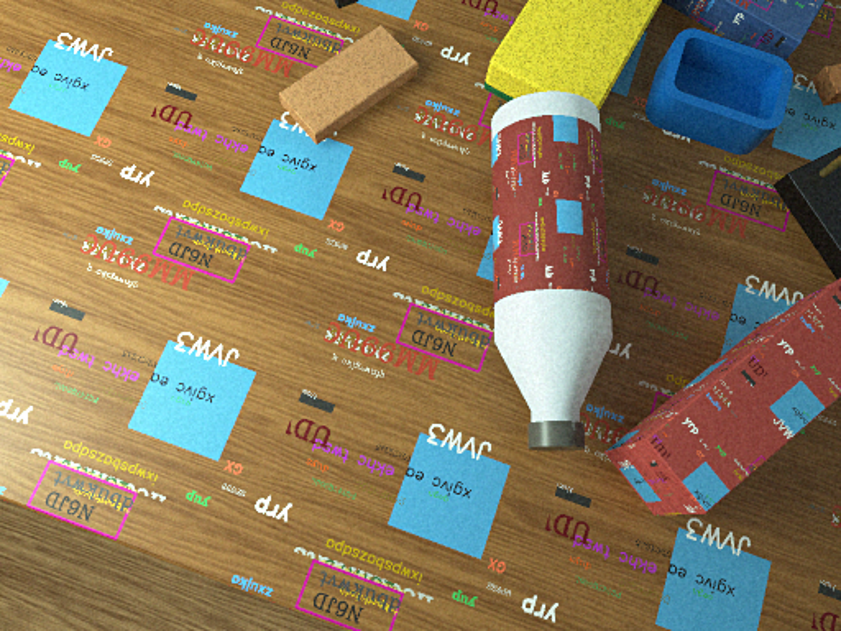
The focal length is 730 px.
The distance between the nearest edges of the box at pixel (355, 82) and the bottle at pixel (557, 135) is 6.8cm.
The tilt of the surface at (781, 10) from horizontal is 0°.
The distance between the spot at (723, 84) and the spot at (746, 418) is 24.5cm.
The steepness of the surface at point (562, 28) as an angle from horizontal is 0°.
